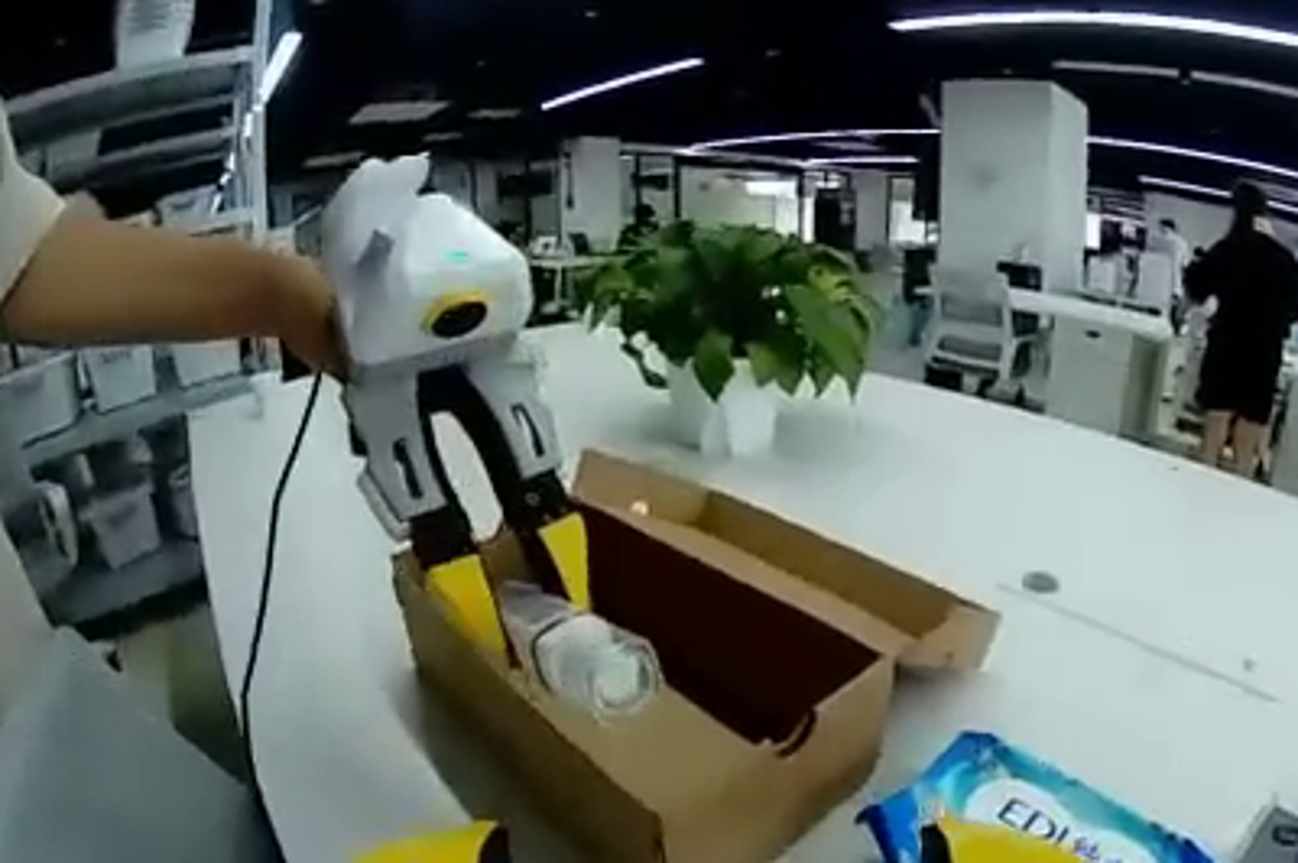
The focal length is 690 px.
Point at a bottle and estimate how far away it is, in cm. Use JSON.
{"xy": [585, 660], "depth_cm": 21.5}
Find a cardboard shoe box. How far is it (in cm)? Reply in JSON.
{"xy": [780, 627], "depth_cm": 38.3}
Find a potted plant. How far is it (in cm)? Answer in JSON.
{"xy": [744, 316], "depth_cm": 75.8}
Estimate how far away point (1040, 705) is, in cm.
42.0
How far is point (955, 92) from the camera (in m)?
4.65
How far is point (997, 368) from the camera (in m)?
3.12
